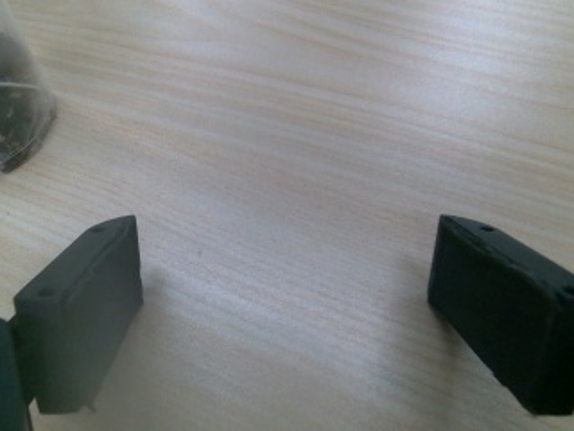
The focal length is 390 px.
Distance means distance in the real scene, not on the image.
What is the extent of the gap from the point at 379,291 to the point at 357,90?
7.8 centimetres

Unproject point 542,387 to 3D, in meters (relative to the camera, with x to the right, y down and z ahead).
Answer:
(0.041, 0.027, 0.066)

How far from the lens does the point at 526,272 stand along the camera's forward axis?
6.9 cm

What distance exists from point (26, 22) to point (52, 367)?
0.167 metres

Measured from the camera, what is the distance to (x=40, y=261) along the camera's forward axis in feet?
0.358

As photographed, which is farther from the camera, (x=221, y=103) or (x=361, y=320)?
(x=221, y=103)

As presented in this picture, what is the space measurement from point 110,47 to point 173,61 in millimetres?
29

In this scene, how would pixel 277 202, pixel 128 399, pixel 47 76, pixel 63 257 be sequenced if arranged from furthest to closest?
pixel 47 76, pixel 277 202, pixel 128 399, pixel 63 257

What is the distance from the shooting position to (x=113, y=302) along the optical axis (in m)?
0.077

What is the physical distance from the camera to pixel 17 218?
0.115 meters

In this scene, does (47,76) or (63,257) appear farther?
(47,76)

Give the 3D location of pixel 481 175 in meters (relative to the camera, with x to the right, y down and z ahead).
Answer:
(0.063, -0.013, 0.134)

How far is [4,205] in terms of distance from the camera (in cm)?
11.7

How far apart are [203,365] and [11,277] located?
6.2cm

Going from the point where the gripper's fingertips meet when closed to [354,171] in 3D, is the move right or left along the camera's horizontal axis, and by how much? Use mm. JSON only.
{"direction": "right", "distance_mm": 24}

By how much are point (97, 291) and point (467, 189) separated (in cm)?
11.3

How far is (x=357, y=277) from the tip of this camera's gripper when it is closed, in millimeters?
25

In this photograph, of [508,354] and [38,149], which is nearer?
[508,354]

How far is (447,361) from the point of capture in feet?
0.343

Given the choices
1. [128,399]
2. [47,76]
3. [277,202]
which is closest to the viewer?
[128,399]

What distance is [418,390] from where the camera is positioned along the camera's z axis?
0.101 metres

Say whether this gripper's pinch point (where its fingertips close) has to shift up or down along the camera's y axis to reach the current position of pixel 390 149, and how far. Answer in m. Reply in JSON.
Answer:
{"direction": "up", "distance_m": 0.029}

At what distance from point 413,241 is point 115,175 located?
97 mm

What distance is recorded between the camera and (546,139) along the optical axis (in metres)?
0.143

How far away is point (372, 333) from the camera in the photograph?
10.7 centimetres

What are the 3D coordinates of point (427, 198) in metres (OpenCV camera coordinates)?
(0.044, -0.005, 0.128)

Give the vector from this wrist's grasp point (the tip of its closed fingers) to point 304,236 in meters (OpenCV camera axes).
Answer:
(0.007, 0.000, 0.006)
